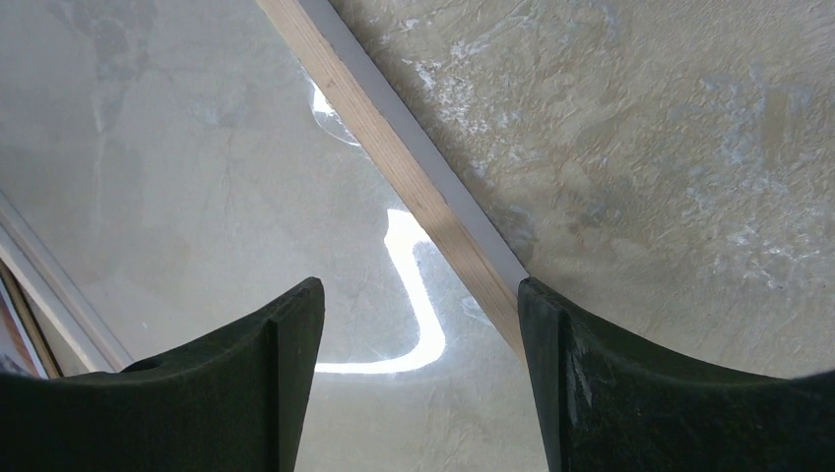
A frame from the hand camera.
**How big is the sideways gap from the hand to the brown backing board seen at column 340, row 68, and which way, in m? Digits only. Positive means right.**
-0.028

